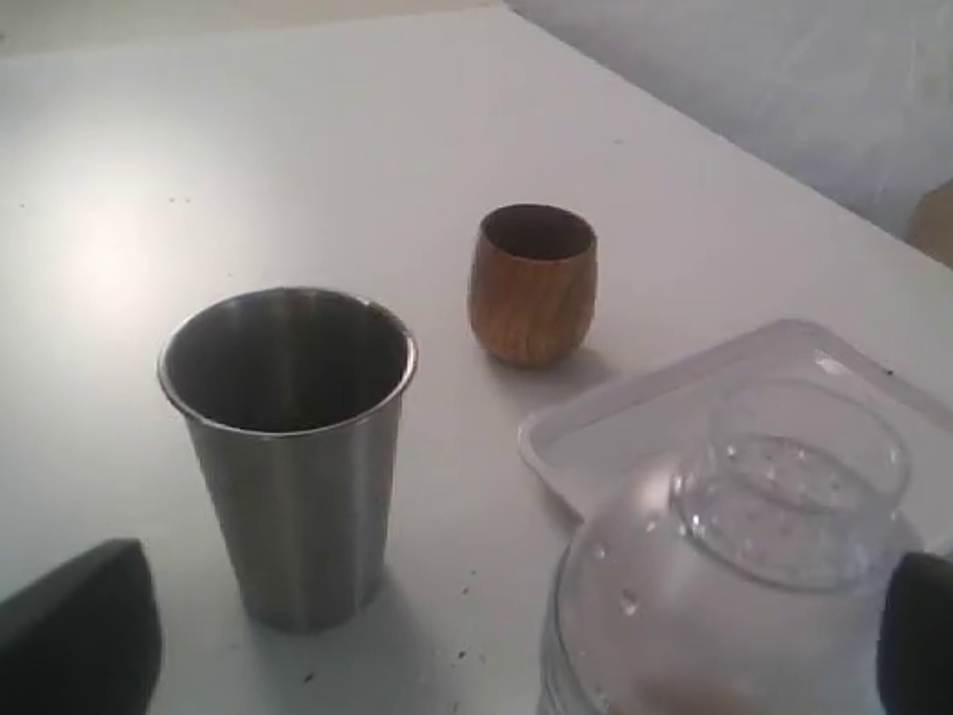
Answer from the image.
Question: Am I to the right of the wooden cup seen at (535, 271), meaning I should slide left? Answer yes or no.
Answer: No

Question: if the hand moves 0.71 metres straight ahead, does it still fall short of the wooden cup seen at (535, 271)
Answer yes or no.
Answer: No

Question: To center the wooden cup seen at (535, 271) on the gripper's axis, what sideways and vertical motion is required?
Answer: 0.014 metres right, then 0.033 metres down

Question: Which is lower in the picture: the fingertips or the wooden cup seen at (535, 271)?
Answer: The fingertips

